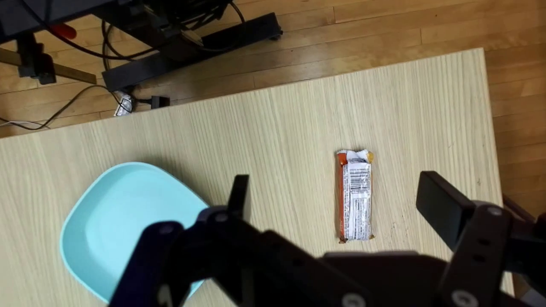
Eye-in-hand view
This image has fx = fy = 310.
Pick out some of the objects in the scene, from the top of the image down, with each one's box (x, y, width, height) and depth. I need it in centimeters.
- black metal stand: [102, 13, 180, 78], 103.5 cm
- wrapped snack bar: [337, 150, 37, 93], 39.3 cm
- light blue plate: [60, 162, 147, 141], 42.4 cm

